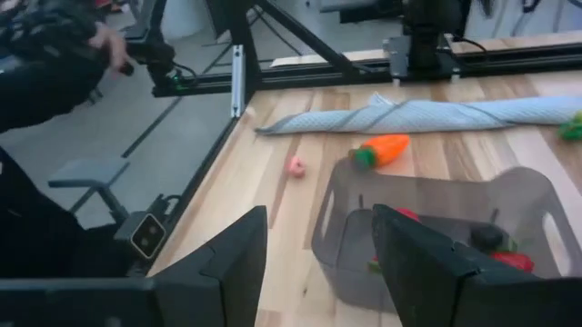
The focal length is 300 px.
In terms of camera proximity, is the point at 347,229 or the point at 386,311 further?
the point at 347,229

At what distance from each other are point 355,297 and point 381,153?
0.668ft

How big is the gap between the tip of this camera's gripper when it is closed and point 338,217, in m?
0.237

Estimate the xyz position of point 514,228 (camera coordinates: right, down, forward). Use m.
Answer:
(0.228, 0.065, 0.300)

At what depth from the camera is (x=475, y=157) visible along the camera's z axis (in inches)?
15.90

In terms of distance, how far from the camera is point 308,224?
36.9cm

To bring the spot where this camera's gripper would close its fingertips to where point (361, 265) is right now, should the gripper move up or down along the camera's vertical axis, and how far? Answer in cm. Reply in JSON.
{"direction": "down", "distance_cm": 8.9}

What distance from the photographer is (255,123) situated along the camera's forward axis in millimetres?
570

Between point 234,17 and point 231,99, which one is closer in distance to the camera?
point 234,17

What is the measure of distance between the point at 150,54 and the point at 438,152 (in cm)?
63.7

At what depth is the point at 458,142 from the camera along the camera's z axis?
17.04 inches

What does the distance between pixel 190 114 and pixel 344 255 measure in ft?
7.925

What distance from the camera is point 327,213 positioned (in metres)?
0.302

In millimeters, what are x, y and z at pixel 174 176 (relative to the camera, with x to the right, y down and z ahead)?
(-756, 73, 1894)

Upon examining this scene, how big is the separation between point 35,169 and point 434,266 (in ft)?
9.860

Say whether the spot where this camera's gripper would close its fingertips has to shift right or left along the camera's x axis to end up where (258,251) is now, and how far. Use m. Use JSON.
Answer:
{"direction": "left", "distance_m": 0.020}

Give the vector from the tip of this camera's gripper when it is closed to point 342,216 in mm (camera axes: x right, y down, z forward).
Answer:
(50, 43, 243)

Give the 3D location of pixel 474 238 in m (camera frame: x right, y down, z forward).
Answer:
(0.194, 0.078, 0.311)

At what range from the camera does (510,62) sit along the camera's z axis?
543 millimetres

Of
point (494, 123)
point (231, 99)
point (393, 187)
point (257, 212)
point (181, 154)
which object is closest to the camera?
point (257, 212)

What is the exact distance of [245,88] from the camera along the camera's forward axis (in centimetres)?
63.8

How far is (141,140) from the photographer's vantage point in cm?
231.0

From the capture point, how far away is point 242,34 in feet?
1.969

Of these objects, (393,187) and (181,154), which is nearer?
(393,187)

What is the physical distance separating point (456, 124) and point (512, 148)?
0.079 meters

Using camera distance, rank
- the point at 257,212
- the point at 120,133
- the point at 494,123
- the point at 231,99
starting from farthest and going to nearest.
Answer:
1. the point at 120,133
2. the point at 231,99
3. the point at 494,123
4. the point at 257,212

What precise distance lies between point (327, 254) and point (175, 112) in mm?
2566
